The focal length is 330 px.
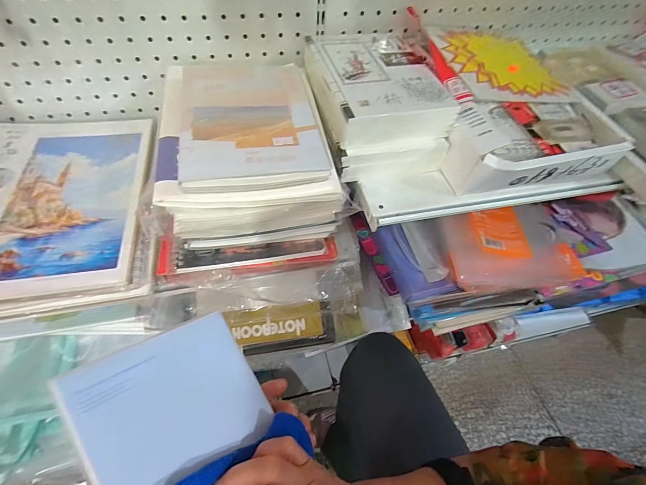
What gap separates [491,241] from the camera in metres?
0.560

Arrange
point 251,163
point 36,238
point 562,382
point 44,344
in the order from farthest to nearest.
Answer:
point 562,382 > point 44,344 > point 36,238 > point 251,163

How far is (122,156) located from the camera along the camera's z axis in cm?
44.9

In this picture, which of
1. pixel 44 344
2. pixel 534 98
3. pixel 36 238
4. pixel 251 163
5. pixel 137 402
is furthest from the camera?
pixel 44 344

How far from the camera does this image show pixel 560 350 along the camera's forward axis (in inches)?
44.66

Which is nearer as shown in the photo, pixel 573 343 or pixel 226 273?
pixel 226 273

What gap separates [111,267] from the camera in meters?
0.351

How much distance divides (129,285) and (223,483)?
0.222m

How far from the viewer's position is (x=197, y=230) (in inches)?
13.77

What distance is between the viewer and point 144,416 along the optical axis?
24.4 centimetres

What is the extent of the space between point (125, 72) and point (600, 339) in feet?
5.137

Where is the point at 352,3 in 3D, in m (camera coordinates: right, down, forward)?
(0.041, -0.331, 0.456)

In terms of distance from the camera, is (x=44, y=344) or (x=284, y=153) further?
(x=44, y=344)

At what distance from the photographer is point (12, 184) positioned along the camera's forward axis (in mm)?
408

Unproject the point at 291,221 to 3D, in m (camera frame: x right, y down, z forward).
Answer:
(-0.037, -0.025, 0.388)

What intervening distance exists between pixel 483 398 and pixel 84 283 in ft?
3.759

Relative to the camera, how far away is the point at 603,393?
42.37 inches

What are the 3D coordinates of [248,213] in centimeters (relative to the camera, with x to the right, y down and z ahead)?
(-8.0, -3.1, 35.4)

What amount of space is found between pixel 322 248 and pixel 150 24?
0.364 metres

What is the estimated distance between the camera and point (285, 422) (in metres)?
0.285

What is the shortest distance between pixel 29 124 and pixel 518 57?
715 mm

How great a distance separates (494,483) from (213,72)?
515 millimetres

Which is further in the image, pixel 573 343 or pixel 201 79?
pixel 573 343
